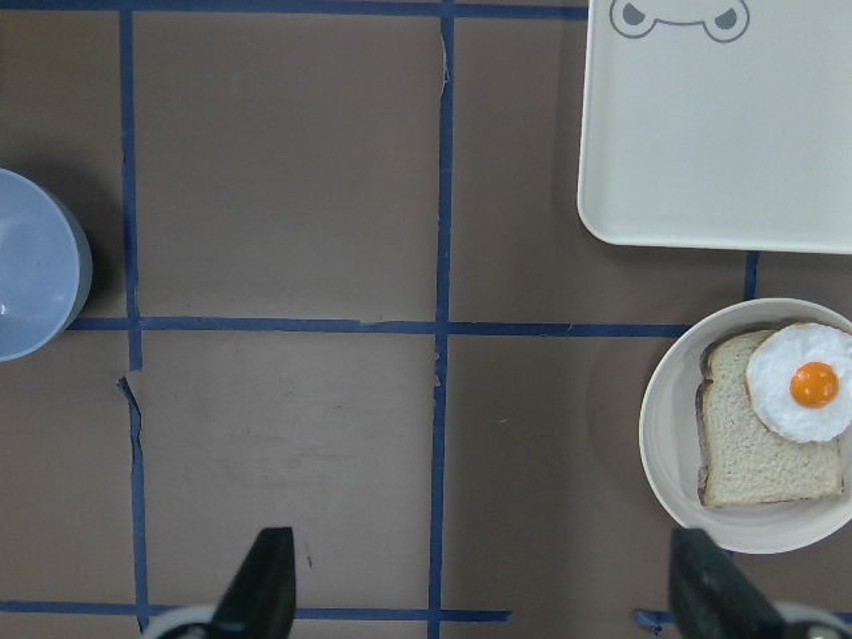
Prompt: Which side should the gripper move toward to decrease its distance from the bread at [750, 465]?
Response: right

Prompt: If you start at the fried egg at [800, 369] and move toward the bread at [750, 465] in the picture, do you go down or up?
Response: down

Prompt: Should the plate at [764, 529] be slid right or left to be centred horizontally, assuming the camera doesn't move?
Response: left

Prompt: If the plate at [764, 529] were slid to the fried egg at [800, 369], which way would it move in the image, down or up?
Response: up

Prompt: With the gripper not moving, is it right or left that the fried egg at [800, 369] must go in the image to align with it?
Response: left

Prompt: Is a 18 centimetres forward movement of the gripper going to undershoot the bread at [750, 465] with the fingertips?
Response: yes

